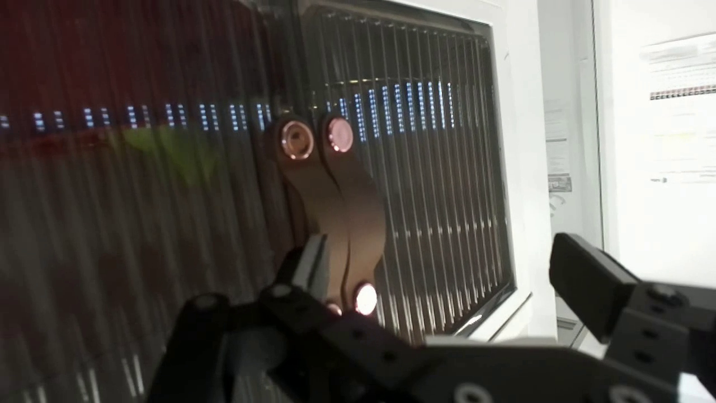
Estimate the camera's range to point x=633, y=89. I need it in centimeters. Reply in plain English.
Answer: Point x=633, y=89 appears at a camera distance of 277.9 centimeters.
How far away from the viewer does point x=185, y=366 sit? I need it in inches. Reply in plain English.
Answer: The camera is separated from point x=185, y=366 by 3.4 inches.
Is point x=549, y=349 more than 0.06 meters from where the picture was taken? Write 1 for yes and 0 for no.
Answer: 1
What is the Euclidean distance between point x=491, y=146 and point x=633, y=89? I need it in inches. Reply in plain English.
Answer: The estimated distance from point x=633, y=89 to point x=491, y=146 is 122.6 inches.
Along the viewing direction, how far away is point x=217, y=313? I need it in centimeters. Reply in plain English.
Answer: From where the picture was taken, point x=217, y=313 is about 10.2 centimeters away.
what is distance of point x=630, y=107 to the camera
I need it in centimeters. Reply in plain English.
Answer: The camera sees point x=630, y=107 at a depth of 281.1 centimeters.
